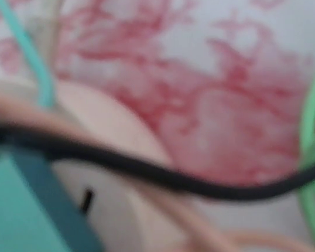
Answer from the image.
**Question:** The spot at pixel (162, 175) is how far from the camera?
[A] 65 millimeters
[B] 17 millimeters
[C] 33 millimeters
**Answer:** [A]

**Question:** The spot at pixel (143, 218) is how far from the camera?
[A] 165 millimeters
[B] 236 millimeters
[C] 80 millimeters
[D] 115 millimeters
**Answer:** [C]

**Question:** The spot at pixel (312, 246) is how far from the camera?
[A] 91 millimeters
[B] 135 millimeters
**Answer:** [A]

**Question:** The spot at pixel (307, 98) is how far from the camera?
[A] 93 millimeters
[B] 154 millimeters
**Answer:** [A]

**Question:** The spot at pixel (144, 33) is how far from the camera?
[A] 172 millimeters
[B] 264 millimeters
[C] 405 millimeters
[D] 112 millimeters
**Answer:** [D]

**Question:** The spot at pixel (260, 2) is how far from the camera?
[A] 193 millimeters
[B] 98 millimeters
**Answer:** [B]

